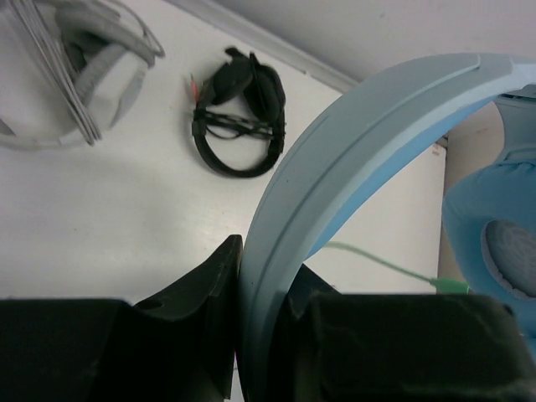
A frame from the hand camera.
1. Wider than 5 inches? I mean the padded earcup near (265,94). Answer yes or no.
No
2. I'd like the distance from the camera to the padded earcup near (265,94). Use inches.
Approximately 20.2 inches.
3. The light blue headphones is how far from the camera in inches?
3.2 inches.
4. Please give distance of the padded earcup near (265,94) from the light blue headphones near (382,123). Use inches.
Best guess: 18.1 inches.
